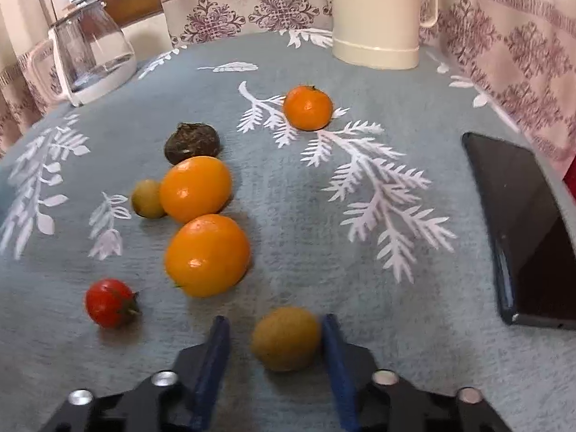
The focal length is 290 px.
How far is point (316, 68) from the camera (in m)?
0.301
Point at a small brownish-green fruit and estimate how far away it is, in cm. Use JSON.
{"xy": [285, 338], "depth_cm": 10.6}
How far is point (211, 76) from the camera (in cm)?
32.2
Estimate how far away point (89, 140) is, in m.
0.284
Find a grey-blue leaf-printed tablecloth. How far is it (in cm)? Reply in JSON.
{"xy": [396, 362], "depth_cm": 11.0}
